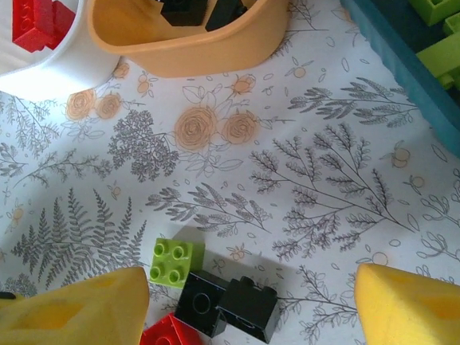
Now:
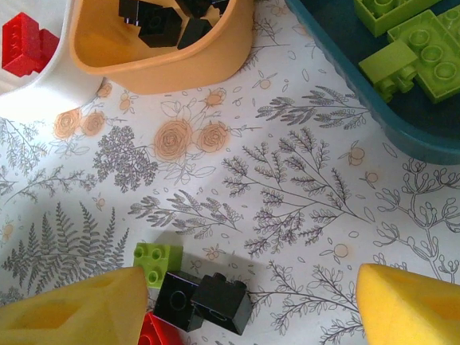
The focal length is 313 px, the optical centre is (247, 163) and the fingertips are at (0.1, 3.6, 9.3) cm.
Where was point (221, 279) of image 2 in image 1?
[249, 284]
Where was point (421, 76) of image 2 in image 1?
out of view
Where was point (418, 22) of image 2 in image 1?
out of view
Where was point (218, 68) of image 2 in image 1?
[249, 53]
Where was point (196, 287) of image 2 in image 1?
[222, 291]
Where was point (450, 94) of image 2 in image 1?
out of view
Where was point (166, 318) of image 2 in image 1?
[187, 321]
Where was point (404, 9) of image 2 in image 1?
out of view
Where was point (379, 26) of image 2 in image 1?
[436, 13]
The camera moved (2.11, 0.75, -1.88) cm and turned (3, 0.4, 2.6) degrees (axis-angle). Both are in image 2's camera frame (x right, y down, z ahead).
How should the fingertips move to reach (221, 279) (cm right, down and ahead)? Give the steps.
Same point in image 1: (249, 284)
Lens distortion: small
Without the rotation = (249, 284) rotated by (-3, -0.4, -2.6) degrees = (253, 303)
Disparity in x = 253 - 221 = 32 px
Pixels from centre = 253 - 247 = 6 px
Depth = (focal length * move right - pixels from centre * move ahead) / disparity = (313 * 2.11 - 6 * (-1.88)) / 32 = (660.43 - (-11.28)) / 32 = 671.71 / 32 = 21.0 cm
Right of the camera = (x - centre x) * depth / focal length = (221 - 247) * 21.0 / 313 = -1.7 cm
Down from the camera = (y - centre y) * depth / focal length = (279 - 163) * 21.0 / 313 = 7.8 cm
Offset = (right, down, depth) - fingertips = (-1.7, 7.8, 21.0) - (0.1, 3.6, 9.3) = (-1.8, 4.2, 11.7) cm
Between the fingers? no
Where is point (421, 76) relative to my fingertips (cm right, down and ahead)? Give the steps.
Same point in image 1: out of view, so can't triangulate
Estimated depth ≈ 20.7 cm
Right of the camera = (x - centre x) * depth / focal length = (421 - 247) * 20.7 / 313 = 11.5 cm
Down from the camera = (y - centre y) * depth / focal length = (76 - 163) * 20.7 / 313 = -5.8 cm
Offset = (right, down, depth) - fingertips = (11.5, -5.8, 20.7) - (0.1, 3.6, 9.3) = (11.4, -9.4, 11.4) cm
Between the fingers? no
